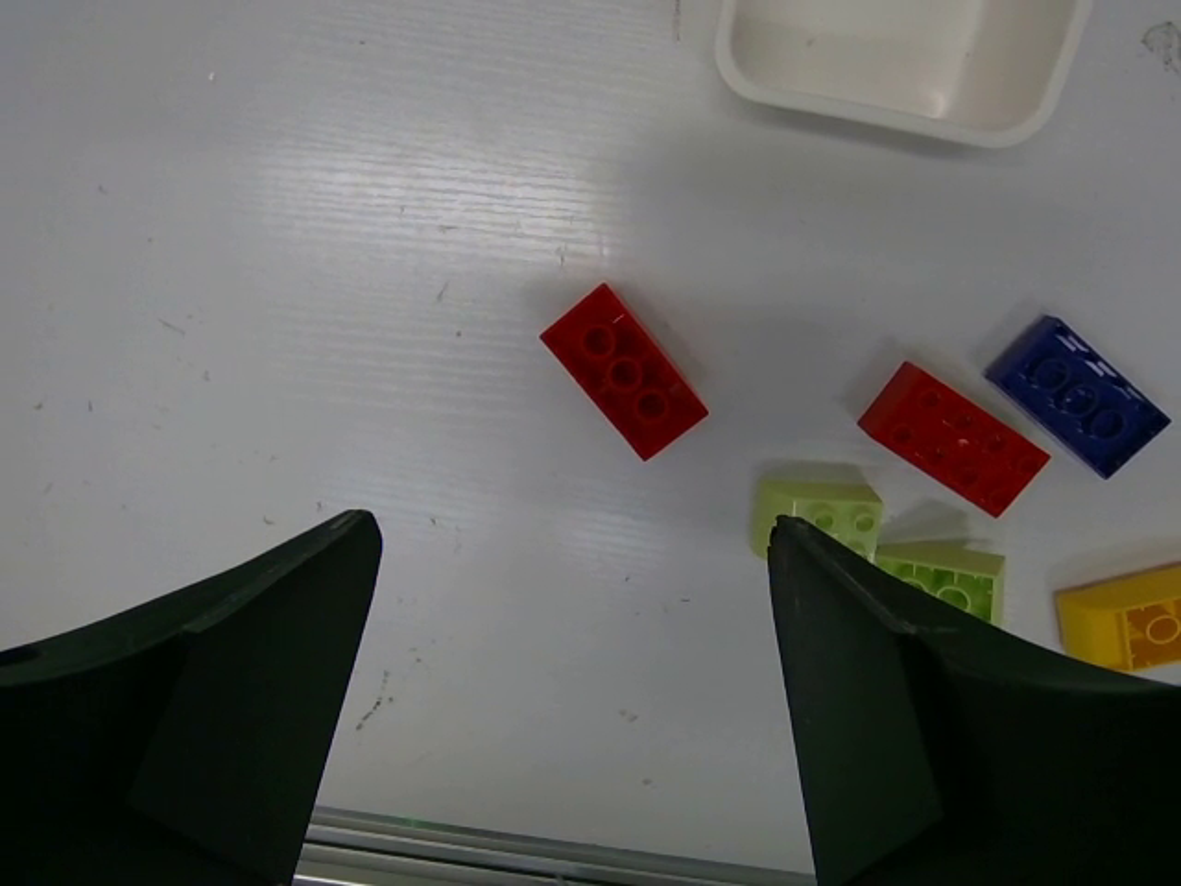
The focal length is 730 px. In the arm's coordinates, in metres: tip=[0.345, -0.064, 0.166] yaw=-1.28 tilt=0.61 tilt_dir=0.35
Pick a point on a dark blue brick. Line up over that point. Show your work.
Dark blue brick: at (1052, 370)
Going straight down, the gripper lands at: (590, 400)
Error right in the image: about 0.178 m
Error up in the image: about 0.012 m
Image right, in the arm's axes = (cos(yaw), sin(yaw)) = (cos(-1.28), sin(-1.28)) = (0.287, -0.958)
Image up, in the arm's axes = (-sin(yaw), cos(yaw)) = (0.958, 0.287)
Move = error right * image right + error up * image up = 0.178 * (0.287, -0.958) + 0.012 * (0.958, 0.287) = (0.063, -0.167) m
Goal = tip + move = (0.345, -0.064) + (0.063, -0.167) = (0.408, -0.231) m
Length of the move = sqrt(0.063^2 + (-0.167)^2) = 0.178 m
Lined up already (within 0.02 m)? 0.178 >= 0.02, so no
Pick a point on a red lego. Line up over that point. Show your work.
Red lego: at (600, 342)
Going straight down, the gripper lands at: (590, 400)
Error right in the image: about 0.004 m
Error up in the image: about 0.021 m
Image right, in the arm's axes = (cos(yaw), sin(yaw)) = (cos(-1.28), sin(-1.28)) = (0.287, -0.958)
Image up, in the arm's axes = (-sin(yaw), cos(yaw)) = (0.958, 0.287)
Move = error right * image right + error up * image up = 0.004 * (0.287, -0.958) + 0.021 * (0.958, 0.287) = (0.021, 0.002) m
Goal = tip + move = (0.345, -0.064) + (0.021, 0.002) = (0.366, -0.062) m
Length of the move = sqrt(0.021^2 + 0.002^2) = 0.021 m
Lined up already (within 0.02 m)? 0.021 >= 0.02, so no
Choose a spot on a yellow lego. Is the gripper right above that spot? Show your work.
Yellow lego: at (1121, 622)
Going straight down, the gripper lands at: (590, 400)
Error right in the image: about 0.218 m
Error up in the image: about -0.090 m
Image right, in the arm's axes = (cos(yaw), sin(yaw)) = (cos(-1.28), sin(-1.28)) = (0.287, -0.958)
Image up, in the arm's axes = (-sin(yaw), cos(yaw)) = (0.958, 0.287)
Move = error right * image right + error up * image up = 0.218 * (0.287, -0.958) + (-0.090) * (0.958, 0.287) = (-0.024, -0.235) m
Goal = tip + move = (0.345, -0.064) + (-0.024, -0.235) = (0.321, -0.299) m
Length of the move = sqrt((-0.024)^2 + (-0.235)^2) = 0.236 m
Lined up (within 0.02 m)? 0.236 >= 0.02, so no
